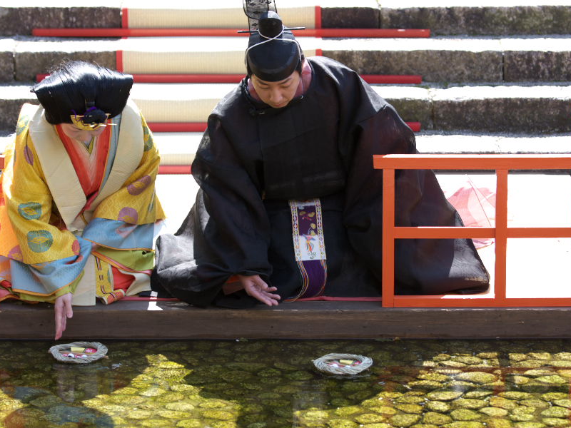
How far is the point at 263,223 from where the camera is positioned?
27.0 ft

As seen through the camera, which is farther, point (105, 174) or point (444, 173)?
point (444, 173)

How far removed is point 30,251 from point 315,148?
132 cm

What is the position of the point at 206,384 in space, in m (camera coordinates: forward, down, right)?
(7.46, 0.68, -0.32)

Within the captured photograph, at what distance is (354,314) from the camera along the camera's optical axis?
8.13 meters

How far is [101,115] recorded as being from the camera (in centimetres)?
754

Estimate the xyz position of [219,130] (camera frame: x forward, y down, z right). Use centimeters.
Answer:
(808, -36, -29)

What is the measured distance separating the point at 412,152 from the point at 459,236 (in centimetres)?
65

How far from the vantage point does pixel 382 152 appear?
8150 millimetres

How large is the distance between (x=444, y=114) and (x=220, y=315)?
5.29 meters

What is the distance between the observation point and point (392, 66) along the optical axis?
13.8 meters

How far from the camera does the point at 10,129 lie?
13260 millimetres

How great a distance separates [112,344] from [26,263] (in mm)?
530

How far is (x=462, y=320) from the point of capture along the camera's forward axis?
8151 mm

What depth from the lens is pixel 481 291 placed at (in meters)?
8.41

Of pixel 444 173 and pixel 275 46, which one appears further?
pixel 444 173

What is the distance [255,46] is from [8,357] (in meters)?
1.72

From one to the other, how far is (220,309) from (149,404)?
1114mm

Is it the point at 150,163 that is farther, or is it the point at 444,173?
the point at 444,173

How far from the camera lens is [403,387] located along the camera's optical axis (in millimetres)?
7361

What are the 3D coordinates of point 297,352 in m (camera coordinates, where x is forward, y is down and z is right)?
(8.01, 0.60, 0.05)
